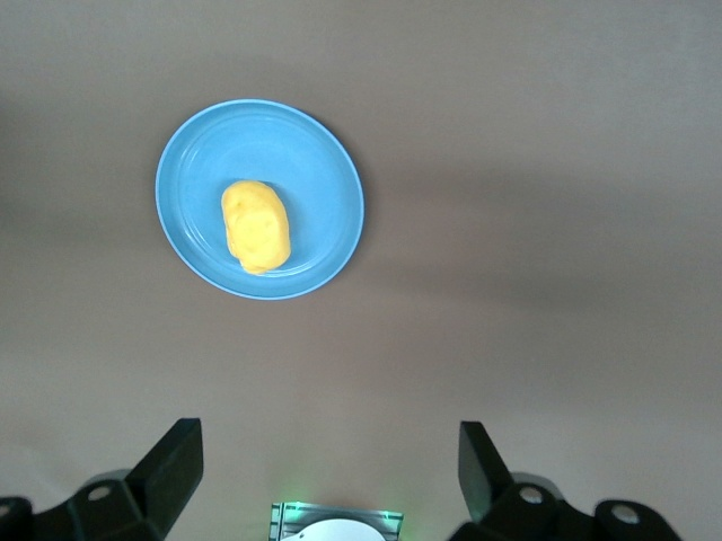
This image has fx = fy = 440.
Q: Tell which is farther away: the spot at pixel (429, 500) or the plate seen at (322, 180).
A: I think the spot at pixel (429, 500).
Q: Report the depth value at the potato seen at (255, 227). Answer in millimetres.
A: The depth is 395 millimetres.
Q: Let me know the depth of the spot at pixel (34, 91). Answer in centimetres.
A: That's 39.2 centimetres.
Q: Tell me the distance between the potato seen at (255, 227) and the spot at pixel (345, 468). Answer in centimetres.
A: About 37.8 centimetres apart.
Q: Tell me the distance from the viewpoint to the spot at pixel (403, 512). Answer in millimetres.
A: Maybe 639 millimetres.
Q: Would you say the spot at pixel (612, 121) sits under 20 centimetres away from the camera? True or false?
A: false
